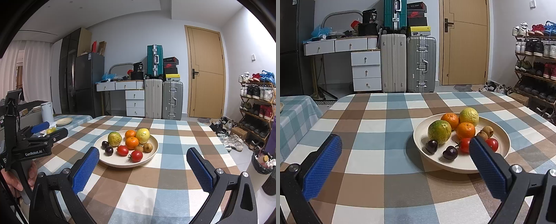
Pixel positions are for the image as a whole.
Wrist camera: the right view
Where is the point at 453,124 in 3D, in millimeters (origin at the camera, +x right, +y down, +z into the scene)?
(79, 30, 333)

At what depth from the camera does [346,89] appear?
1982 mm

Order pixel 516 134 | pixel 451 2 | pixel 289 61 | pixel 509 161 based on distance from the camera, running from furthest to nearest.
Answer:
pixel 451 2 > pixel 289 61 > pixel 516 134 > pixel 509 161

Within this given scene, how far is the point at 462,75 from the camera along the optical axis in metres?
2.432

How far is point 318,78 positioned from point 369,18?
1.189 meters

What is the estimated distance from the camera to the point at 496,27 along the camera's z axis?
2.059 metres

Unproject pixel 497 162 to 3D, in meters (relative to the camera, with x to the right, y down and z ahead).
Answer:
(0.047, 0.031, 0.078)

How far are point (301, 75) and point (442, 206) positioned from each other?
2.024m

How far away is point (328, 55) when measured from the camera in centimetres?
182.8

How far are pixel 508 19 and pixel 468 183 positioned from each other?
2515 millimetres

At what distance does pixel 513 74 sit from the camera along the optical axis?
192.6 centimetres

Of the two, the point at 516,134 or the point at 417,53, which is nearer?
the point at 516,134

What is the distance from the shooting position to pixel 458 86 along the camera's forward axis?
2.392 m

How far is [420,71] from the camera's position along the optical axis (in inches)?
67.99

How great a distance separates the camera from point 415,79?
1.767m

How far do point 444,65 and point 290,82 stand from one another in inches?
89.53
